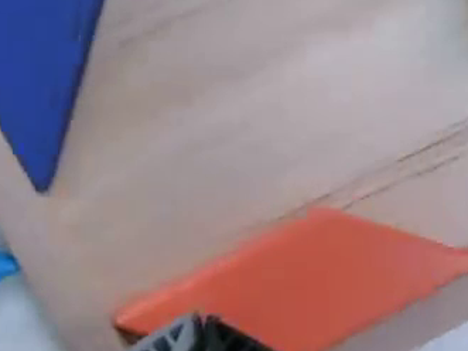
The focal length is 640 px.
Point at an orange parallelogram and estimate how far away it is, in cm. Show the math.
Position in the image: (303, 286)
Edge pixels: (267, 232), (329, 349)
Size in pixels = sqrt((329 - 267)**2 + (349 - 232)**2) = 132 px
Physical size ~ 2.7 cm
Depth = focal length * physical size / size in pixels = 640 * 2.7 / 132 = 13.1 cm
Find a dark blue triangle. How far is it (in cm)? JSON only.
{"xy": [28, 10], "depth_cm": 11.7}
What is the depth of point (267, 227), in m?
0.130
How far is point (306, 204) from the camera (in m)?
0.130
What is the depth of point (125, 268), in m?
0.129
